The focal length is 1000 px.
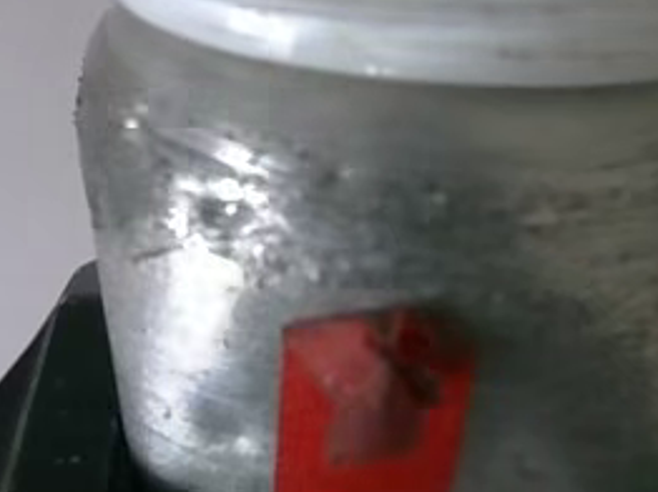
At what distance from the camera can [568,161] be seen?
0.175 ft

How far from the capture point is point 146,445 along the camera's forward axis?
0.06 m

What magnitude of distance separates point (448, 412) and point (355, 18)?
0.073 ft

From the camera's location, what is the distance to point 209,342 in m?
0.06

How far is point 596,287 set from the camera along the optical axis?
5.5cm

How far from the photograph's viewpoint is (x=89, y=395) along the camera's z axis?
0.07 meters

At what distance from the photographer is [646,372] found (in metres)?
0.06

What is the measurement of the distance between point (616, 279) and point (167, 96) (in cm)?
2.7

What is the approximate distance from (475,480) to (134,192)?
2.6 cm

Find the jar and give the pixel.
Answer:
(438,360)

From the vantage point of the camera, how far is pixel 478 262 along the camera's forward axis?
54 mm

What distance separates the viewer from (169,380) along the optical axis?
60 mm

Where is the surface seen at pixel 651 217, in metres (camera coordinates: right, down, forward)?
(0.018, -0.002, 0.055)

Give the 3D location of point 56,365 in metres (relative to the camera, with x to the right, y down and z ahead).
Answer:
(-0.020, 0.009, 0.071)

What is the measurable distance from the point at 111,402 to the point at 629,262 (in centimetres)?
3.5
